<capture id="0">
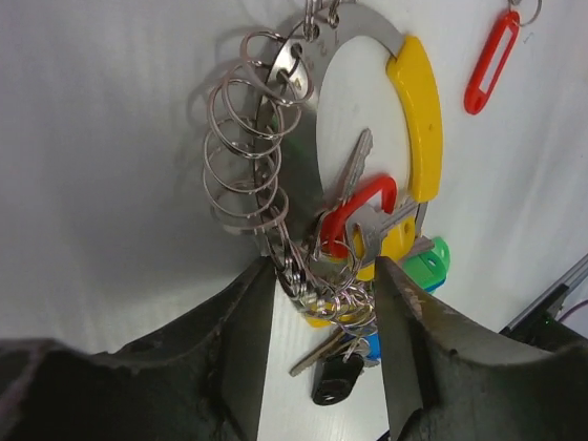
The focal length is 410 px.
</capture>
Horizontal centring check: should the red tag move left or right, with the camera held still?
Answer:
left
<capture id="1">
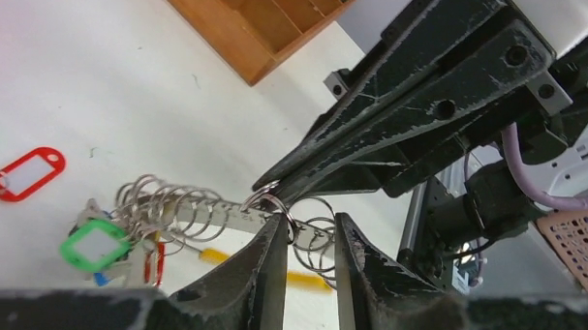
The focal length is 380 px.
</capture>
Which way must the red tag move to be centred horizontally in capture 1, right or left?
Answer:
right
